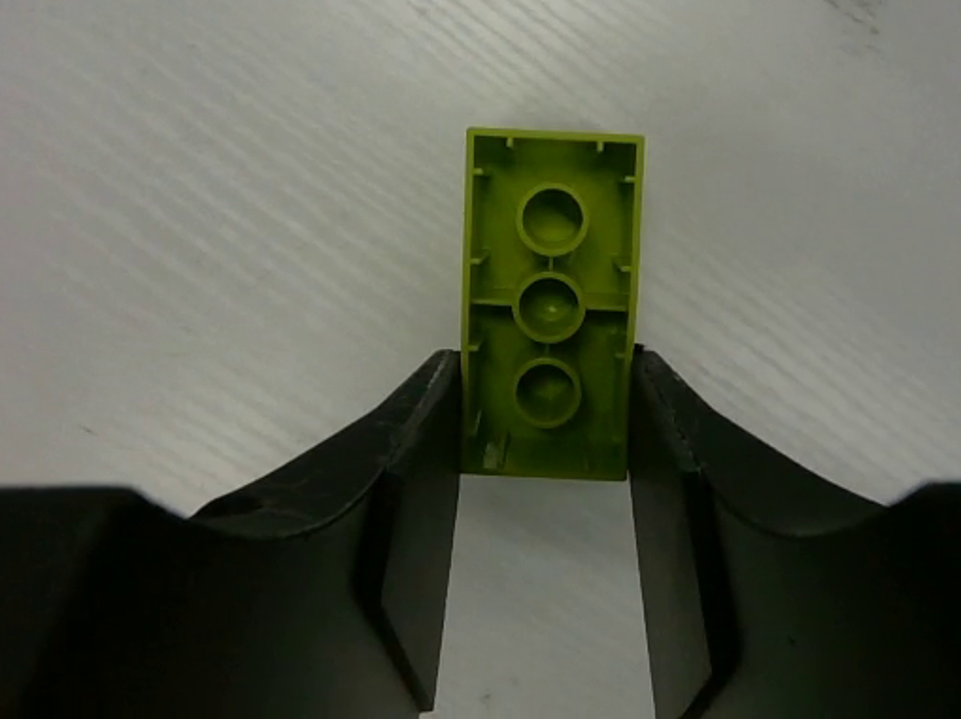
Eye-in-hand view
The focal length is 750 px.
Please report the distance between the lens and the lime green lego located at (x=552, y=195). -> roughly 136 mm
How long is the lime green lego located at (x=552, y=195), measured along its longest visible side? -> roughly 63 mm
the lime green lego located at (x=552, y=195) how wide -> roughly 31 mm
